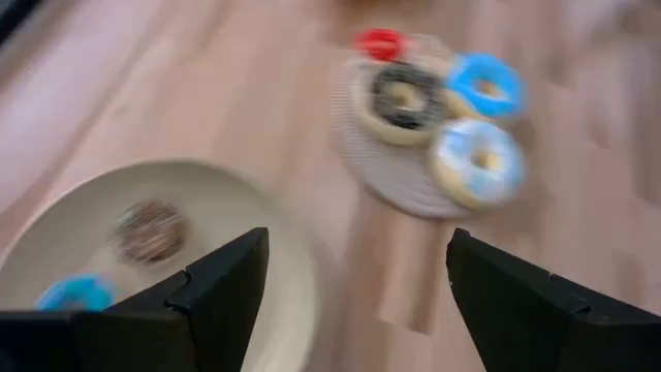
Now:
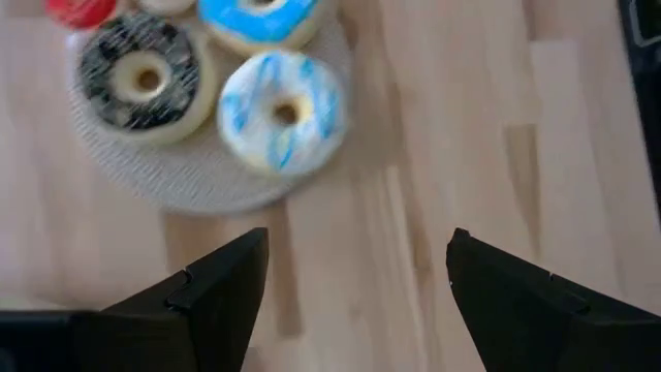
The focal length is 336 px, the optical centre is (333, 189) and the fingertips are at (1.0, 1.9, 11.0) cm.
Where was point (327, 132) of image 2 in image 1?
[511, 183]
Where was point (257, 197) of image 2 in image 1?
[429, 208]
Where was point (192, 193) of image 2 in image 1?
[387, 181]
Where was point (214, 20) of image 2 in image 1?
[457, 89]
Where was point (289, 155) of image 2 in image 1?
[480, 184]
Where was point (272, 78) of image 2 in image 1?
[483, 134]
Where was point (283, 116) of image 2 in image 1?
[475, 162]
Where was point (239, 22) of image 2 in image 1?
[473, 97]
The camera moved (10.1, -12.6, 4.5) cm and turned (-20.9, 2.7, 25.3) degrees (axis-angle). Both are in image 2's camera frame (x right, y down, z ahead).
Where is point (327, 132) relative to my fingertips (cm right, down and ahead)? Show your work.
Match in image 1: (511, 183)
Lens distortion: small
Corrected for the turn = (511, 183) rotated by (20.9, -2.7, -25.3) degrees = (462, -24)
Shift in y = -24 - 132 = -156 px
Pixels from centre = -24 - 189 = -213 px
Depth = (focal length * move down - pixels from centre * move ahead) / shift = (336 * (-12.6) - (-213) * 4.5) / (-156) = (-4233.6 - (-958.5)) / (-156) = -3275.1 / (-156) = 21.0 cm
Right of the camera = (x - centre x) * depth / focal length = (327 - 333) * 21.0 / 336 = -0.4 cm
Down from the camera = (y - centre y) * depth / focal length = (132 - 189) * 21.0 / 336 = -3.6 cm
From the fingertips = (right, down, depth) - fingertips = (-0.4, -3.6, 21.0) - (1.0, 1.9, 11.0) = (-1.4, -5.5, 10.0) cm
If I closed now, would that point be between the fingertips? no
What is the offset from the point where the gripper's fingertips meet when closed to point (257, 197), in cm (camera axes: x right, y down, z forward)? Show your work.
Match in image 1: (429, 208)
Lens distortion: small
Corrected for the turn = (429, 208) rotated by (20.9, -2.7, -25.3) degrees = (389, 43)
Shift in y = 43 - 197 = -154 px
Pixels from centre = 43 - 189 = -146 px
Depth = (focal length * move down - pixels from centre * move ahead) / shift = (336 * (-12.6) - (-146) * 4.5) / (-154) = (-4233.6 - (-657)) / (-154) = -3576.6 / (-154) = 23.2 cm
Right of the camera = (x - centre x) * depth / focal length = (257 - 333) * 23.2 / 336 = -5.2 cm
Down from the camera = (y - centre y) * depth / focal length = (197 - 189) * 23.2 / 336 = 0.6 cm
From the fingertips = (right, down, depth) - fingertips = (-5.2, 0.6, 23.2) - (1.0, 1.9, 11.0) = (-6.2, -1.3, 12.2) cm
If I closed now, would that point be between the fingertips? no
